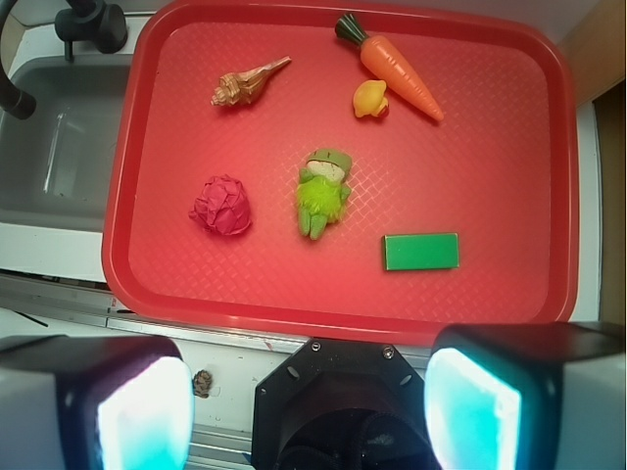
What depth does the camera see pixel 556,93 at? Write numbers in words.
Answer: eleven inches
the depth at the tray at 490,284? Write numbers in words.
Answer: eleven inches
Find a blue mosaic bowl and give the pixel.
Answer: not in view
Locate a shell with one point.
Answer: 246,85
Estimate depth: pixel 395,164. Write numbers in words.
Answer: twelve inches
